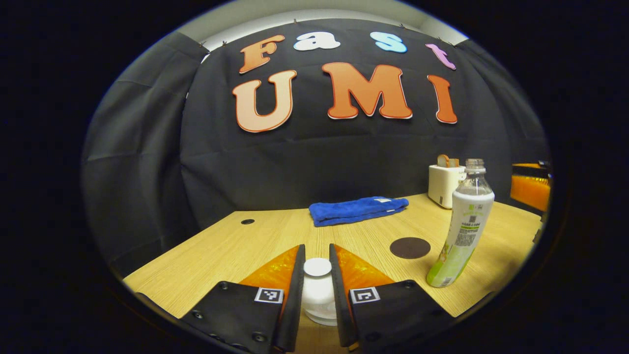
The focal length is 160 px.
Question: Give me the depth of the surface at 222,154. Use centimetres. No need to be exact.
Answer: 63 cm

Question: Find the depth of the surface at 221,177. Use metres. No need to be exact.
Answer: 0.65 m

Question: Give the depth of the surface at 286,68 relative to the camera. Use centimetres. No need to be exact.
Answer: 54 cm

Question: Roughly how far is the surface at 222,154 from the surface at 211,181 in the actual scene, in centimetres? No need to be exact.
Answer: 16 cm

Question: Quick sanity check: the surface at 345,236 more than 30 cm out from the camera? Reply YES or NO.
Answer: YES

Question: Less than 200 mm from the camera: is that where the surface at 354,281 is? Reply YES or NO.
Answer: YES

